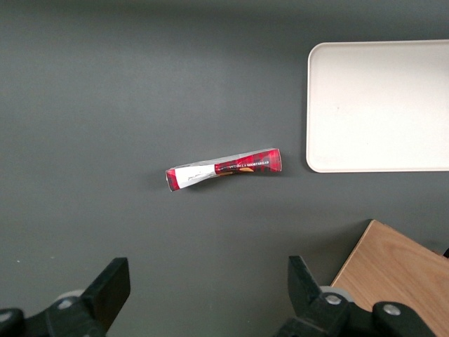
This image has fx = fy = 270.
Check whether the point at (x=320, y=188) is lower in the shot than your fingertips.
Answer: no
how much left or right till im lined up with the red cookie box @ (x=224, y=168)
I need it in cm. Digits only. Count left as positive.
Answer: -1.1
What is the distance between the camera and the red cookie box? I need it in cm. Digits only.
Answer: 48.8
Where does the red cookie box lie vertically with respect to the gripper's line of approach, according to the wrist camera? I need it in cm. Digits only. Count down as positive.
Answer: -0.4
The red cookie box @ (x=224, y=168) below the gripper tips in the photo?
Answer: no
